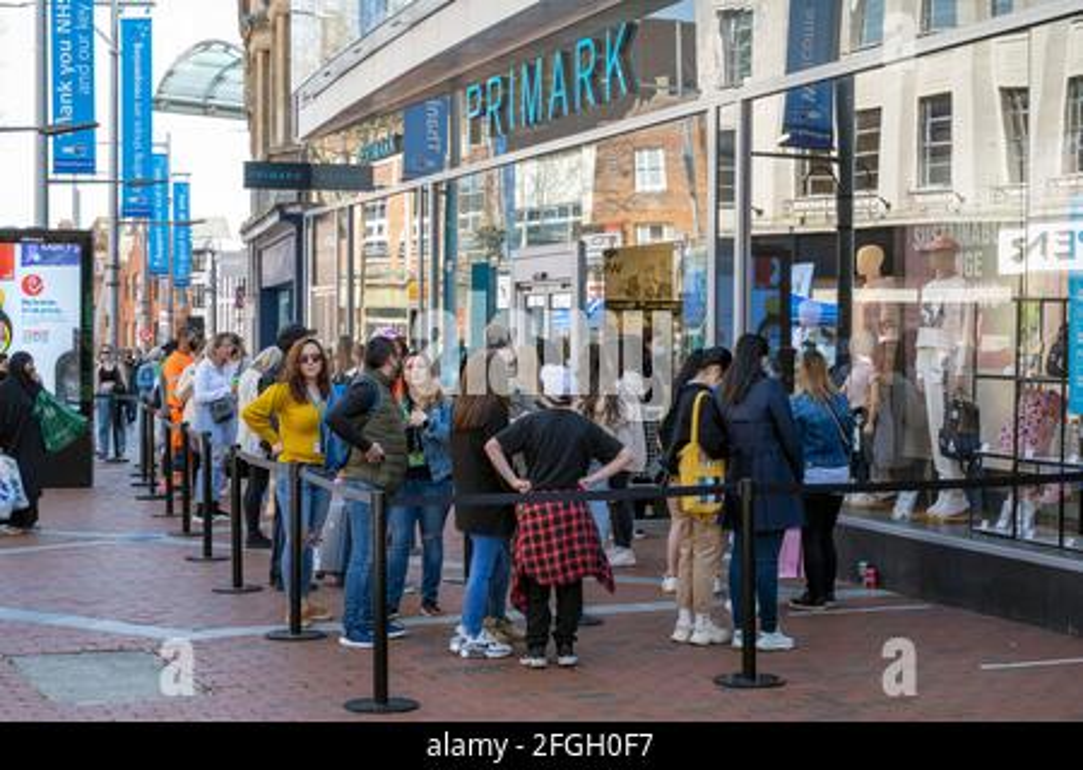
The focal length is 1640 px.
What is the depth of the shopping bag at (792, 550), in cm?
1212.5
